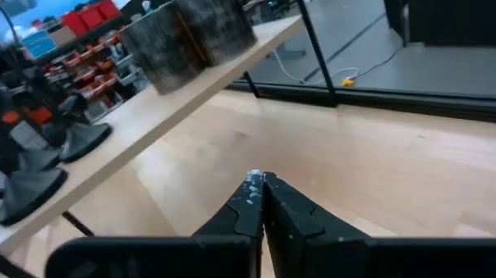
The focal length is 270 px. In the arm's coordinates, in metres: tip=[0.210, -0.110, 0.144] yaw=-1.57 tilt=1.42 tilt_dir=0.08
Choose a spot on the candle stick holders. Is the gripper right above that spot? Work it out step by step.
Candle stick holders: at (27, 184)
Where the gripper would land: below the picture
Offset right in the picture ≈ -0.218 m
Offset up in the picture ≈ 0.100 m
Picture right, in the arm's axes = (cos(yaw), sin(yaw)) = (cos(-1.57), sin(-1.57)) = (0.001, -1.000)
Picture up, in the arm's axes = (-sin(yaw), cos(yaw)) = (1.000, 0.001)
Move = offset right × picture right + offset up × picture up = -0.218 × (0.001, -1.000) + 0.100 × (1.000, 0.001) = (0.100, 0.218) m
Target = tip + move = (0.210, -0.110) + (0.100, 0.218) = (0.310, 0.108) m
Distance to move = √(0.100² + 0.218²) = 0.240 m
Lined up (within 0.02 m)? 0.240 ≥ 0.02, so no
